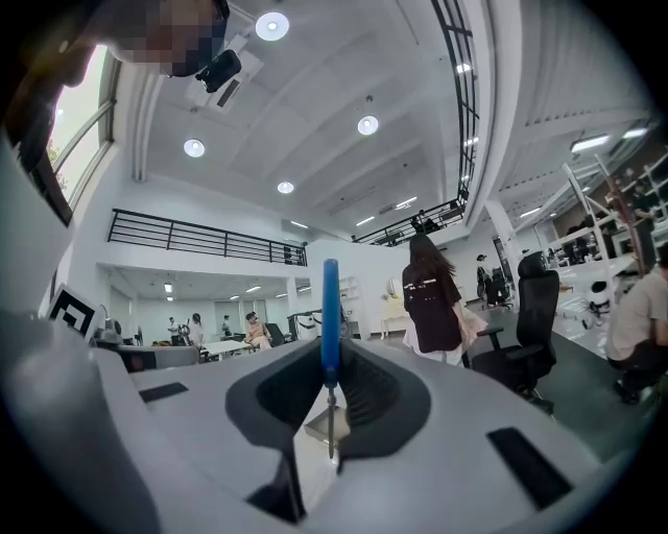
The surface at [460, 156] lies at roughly 2.54 meters from the camera.
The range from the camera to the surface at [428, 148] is 4.15 meters.
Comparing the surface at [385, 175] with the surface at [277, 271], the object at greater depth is the surface at [385, 175].
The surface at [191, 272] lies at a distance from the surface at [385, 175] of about 6.99 meters.
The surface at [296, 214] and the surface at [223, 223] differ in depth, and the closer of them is the surface at [223, 223].
